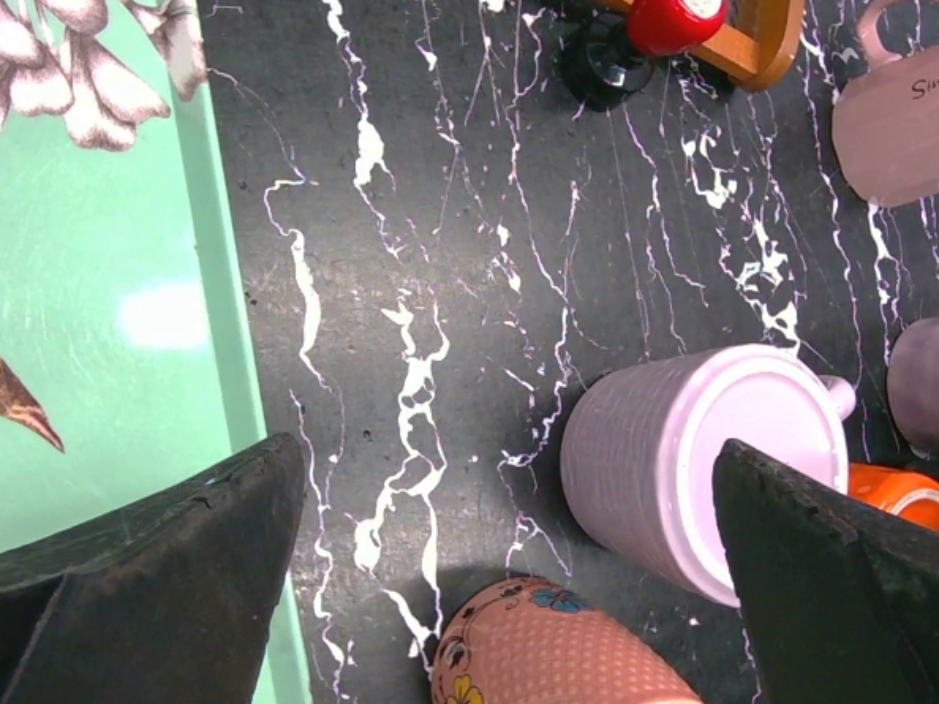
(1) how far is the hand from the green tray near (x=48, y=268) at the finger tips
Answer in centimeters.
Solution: 18.3
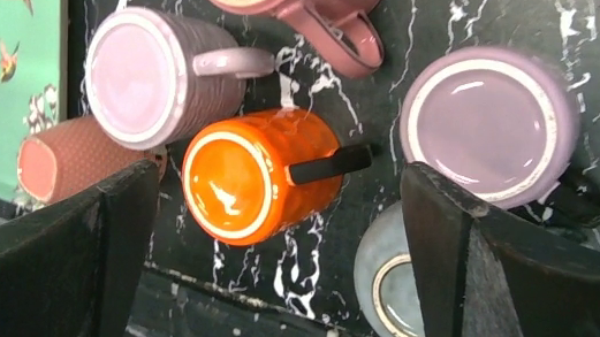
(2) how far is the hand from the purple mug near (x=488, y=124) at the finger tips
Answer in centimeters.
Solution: 13.4
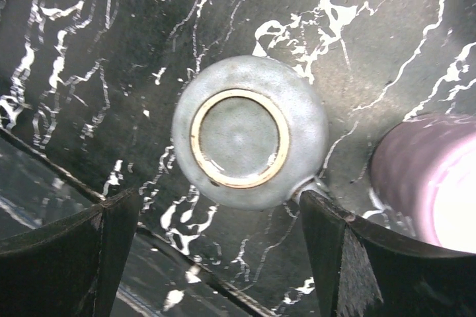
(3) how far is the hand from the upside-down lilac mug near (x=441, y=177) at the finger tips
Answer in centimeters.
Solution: 10.9
